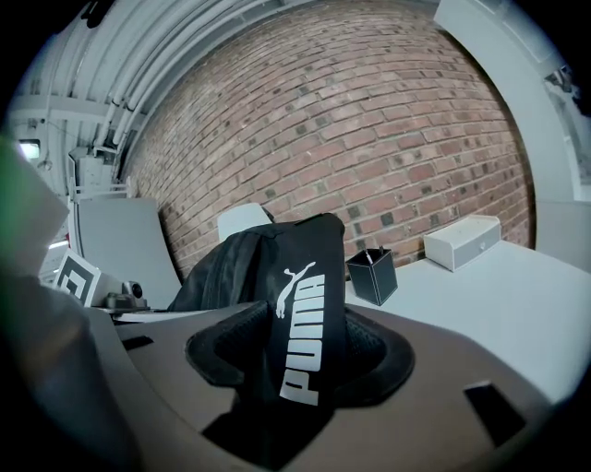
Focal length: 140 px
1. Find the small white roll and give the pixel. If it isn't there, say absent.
absent
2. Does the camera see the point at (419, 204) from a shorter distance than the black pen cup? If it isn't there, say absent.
No.
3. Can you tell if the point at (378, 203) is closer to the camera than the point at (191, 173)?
Yes.
